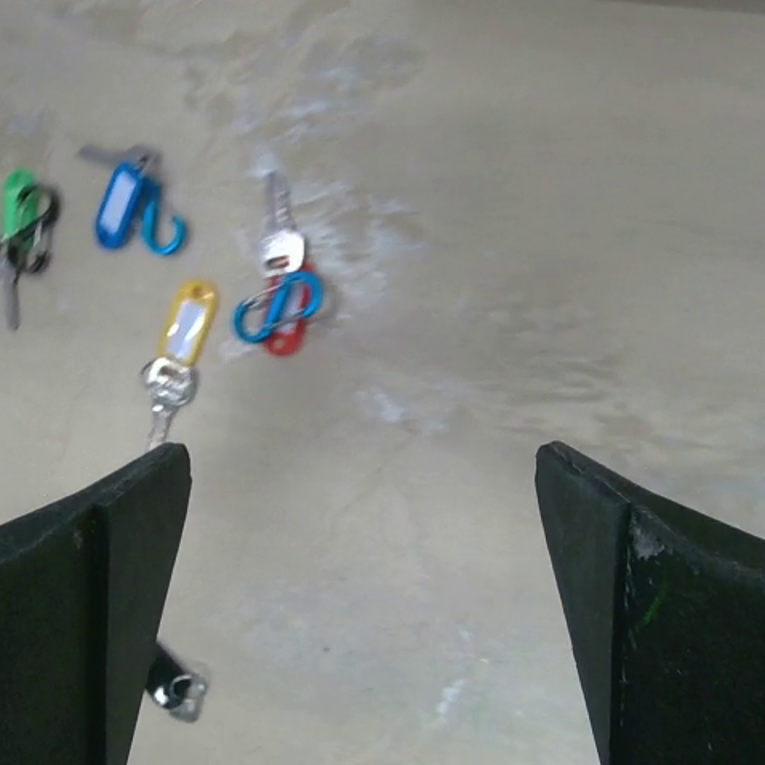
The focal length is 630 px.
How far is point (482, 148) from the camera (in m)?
0.283
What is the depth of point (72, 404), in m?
0.344
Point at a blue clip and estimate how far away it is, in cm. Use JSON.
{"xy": [279, 293], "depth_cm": 30.1}
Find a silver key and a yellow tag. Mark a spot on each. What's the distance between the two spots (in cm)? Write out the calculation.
Silver key: pixel (172, 381), depth ≈ 32.3 cm
Yellow tag: pixel (192, 309), depth ≈ 32.0 cm
Offset across the image ≈ 3.8 cm
Depth offset = 32.3 − 32.0 = 0.3 cm
Total distance = √(offset across the image² + depth offset²) = √(3.8² + 0.3²) = 3.8 cm
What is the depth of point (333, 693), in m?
0.295
